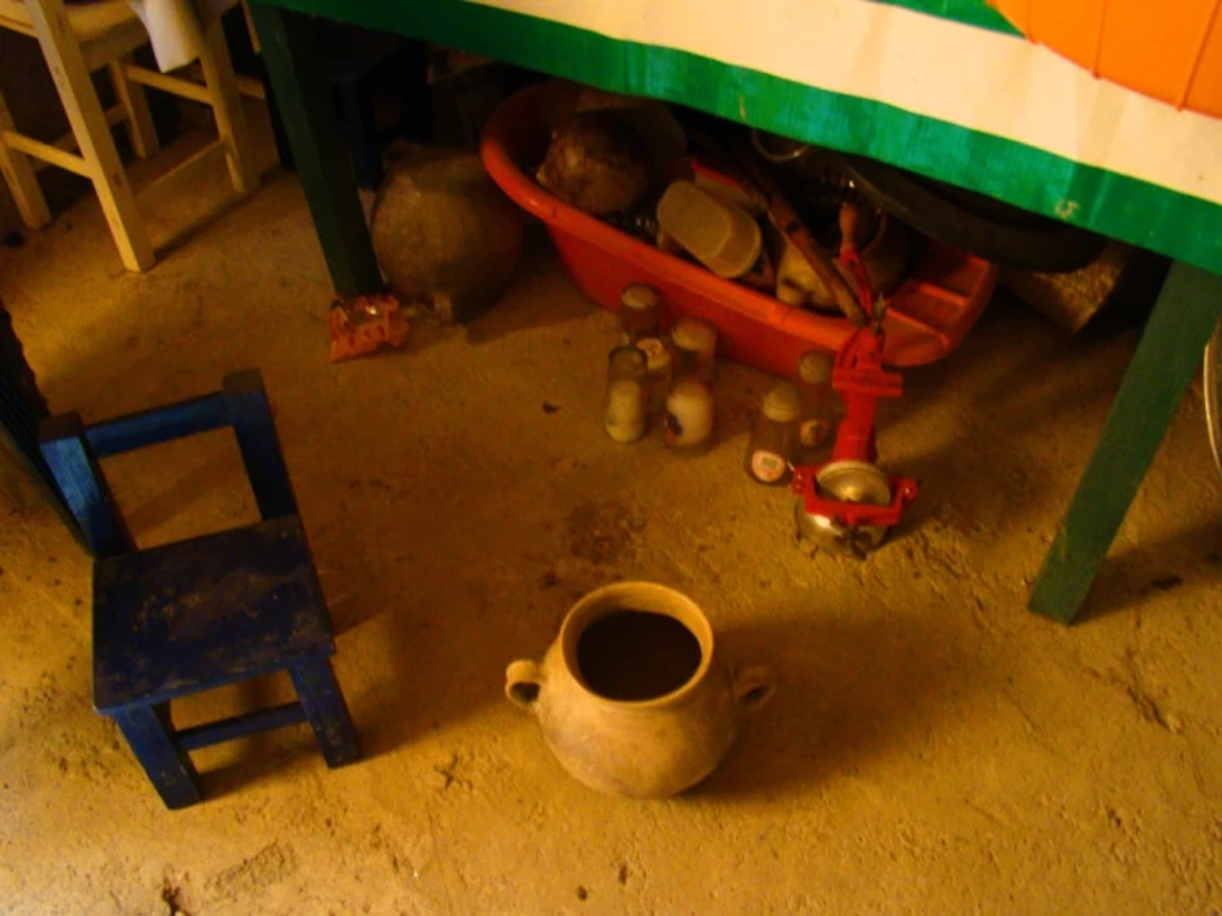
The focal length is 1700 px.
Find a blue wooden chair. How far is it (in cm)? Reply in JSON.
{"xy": [199, 594], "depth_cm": 191.3}
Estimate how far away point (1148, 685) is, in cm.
208.0
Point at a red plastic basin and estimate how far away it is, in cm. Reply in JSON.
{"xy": [713, 296], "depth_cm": 231.4}
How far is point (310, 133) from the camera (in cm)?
232.1
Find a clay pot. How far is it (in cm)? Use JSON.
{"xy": [637, 691], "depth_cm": 194.9}
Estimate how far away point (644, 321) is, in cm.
239.0
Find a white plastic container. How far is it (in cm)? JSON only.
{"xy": [710, 229], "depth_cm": 231.1}
